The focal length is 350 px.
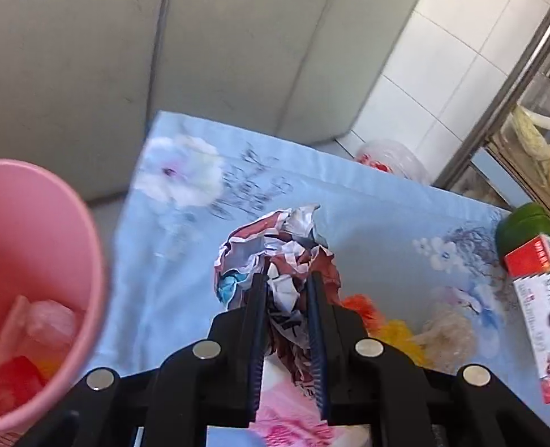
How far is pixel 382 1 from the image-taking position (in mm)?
771

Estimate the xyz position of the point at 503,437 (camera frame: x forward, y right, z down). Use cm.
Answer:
(4.9, 4.5, 4.5)

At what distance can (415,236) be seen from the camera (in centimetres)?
34.9

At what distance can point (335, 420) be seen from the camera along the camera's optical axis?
0.067 meters

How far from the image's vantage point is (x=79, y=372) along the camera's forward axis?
16.8 cm

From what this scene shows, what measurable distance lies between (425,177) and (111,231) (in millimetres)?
893

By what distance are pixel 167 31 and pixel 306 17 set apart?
13.14 inches

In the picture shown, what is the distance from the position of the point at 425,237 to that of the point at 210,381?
1.089 feet

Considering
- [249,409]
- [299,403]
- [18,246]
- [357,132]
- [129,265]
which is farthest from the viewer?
[357,132]

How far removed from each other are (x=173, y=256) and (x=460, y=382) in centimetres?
21.9

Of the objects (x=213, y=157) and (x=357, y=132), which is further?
(x=357, y=132)

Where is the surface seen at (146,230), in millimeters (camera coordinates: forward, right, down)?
(252, -97, 6)

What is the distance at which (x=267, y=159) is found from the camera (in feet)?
1.112

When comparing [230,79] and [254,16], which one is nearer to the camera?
[254,16]

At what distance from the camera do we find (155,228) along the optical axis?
257 mm

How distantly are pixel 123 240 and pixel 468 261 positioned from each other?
1.154 ft

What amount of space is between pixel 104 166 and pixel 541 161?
895 millimetres

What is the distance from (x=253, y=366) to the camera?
7.7 cm

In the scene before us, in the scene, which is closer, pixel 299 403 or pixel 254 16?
pixel 299 403

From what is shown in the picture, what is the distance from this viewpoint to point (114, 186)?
75.6cm

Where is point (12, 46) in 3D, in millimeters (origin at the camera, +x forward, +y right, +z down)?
(371, -410, -259)

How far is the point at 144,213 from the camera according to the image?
0.260 metres

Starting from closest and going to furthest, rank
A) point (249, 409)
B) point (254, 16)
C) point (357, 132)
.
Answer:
1. point (249, 409)
2. point (254, 16)
3. point (357, 132)
